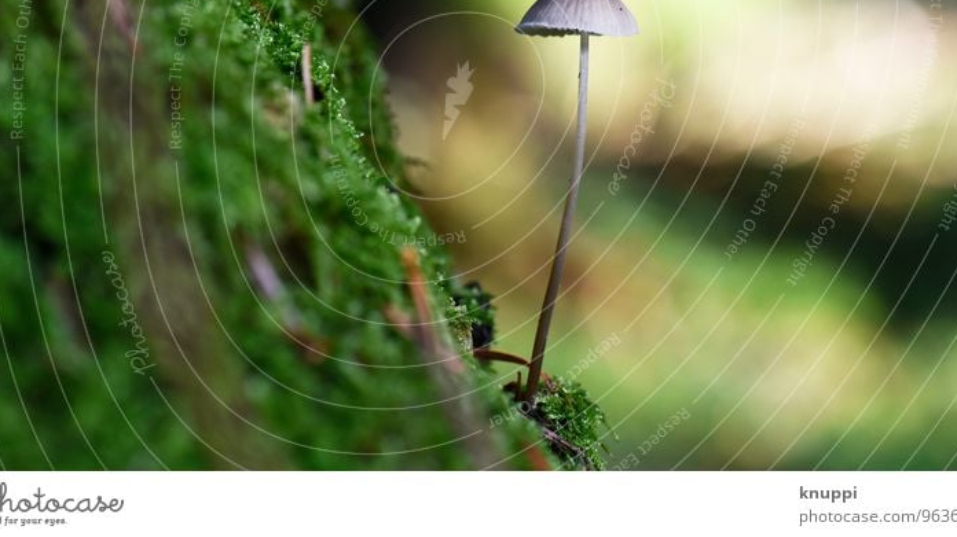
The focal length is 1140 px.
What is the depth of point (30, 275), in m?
0.108
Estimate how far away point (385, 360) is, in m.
0.119
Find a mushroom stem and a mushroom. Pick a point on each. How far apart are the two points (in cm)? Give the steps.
Mushroom stem: pixel (563, 225), depth: about 16.9 cm
Mushroom: pixel (572, 18), depth: about 16.1 cm
Offset across the image: about 3.0 cm
Depth offset = 16.9 - 16.1 = 0.8 cm
Total distance = sqrt(offset across the image^2 + depth offset^2) = sqrt(3.0^2 + 0.8^2) = 3.1 cm
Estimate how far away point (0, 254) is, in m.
0.108
